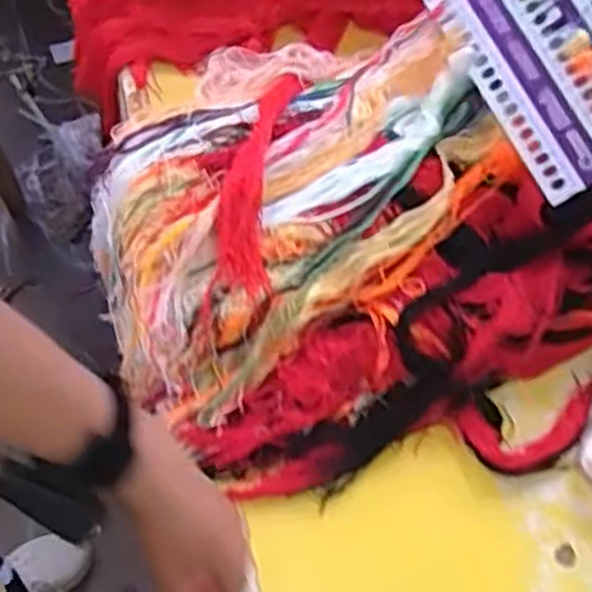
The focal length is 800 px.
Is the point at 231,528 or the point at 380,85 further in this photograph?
the point at 380,85

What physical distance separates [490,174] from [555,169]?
0.063 m

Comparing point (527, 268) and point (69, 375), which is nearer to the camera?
point (69, 375)

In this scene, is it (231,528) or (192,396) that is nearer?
(231,528)

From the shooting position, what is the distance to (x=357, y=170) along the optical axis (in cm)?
74.2

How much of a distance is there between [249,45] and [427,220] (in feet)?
0.939

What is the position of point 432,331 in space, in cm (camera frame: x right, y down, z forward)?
(11.8, 3.3, 72.8)

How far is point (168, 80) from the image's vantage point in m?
0.844

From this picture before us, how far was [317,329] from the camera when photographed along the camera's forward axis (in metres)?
0.728

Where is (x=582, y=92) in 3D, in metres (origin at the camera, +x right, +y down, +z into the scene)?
(0.244, -0.173, 0.754)

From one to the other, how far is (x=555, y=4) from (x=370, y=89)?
0.549 feet

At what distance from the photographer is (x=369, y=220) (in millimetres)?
727

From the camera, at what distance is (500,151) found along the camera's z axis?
801mm

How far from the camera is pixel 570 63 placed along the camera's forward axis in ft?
2.482

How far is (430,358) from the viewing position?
728 millimetres

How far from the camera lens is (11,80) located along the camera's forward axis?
154.9 cm

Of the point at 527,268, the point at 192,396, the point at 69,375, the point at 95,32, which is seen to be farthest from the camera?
the point at 95,32

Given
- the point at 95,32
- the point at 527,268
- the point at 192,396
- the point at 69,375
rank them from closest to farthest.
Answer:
the point at 69,375 < the point at 192,396 < the point at 527,268 < the point at 95,32

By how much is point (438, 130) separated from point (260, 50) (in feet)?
0.733

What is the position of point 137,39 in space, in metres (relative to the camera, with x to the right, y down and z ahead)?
(-0.164, -0.261, 0.833)

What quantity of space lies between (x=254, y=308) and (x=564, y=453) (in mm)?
307

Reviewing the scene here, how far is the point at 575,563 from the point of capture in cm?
70.7

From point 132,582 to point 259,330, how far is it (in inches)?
28.87
